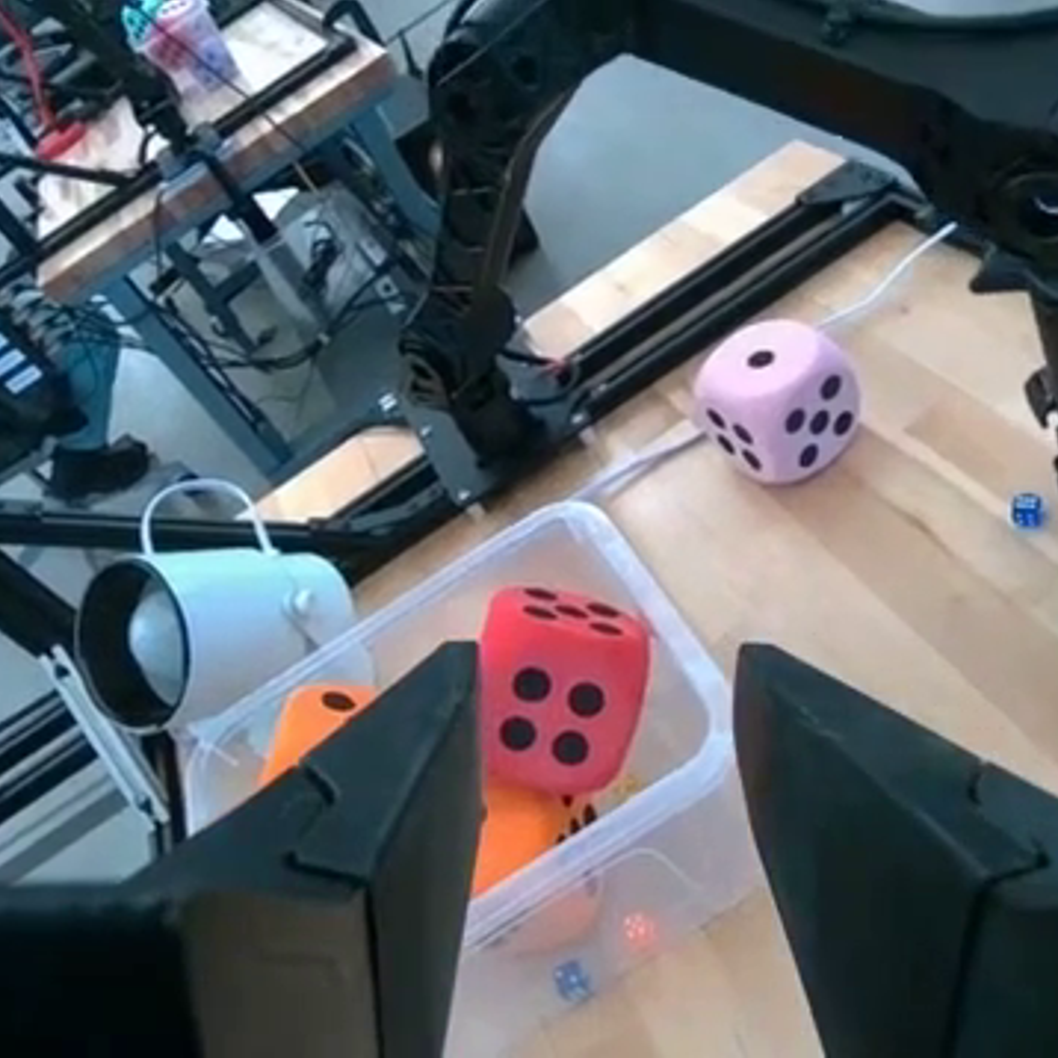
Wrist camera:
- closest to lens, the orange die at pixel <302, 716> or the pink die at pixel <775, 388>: The orange die
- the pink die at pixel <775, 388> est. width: 9.6 centimetres
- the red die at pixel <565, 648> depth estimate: 44.3 centimetres
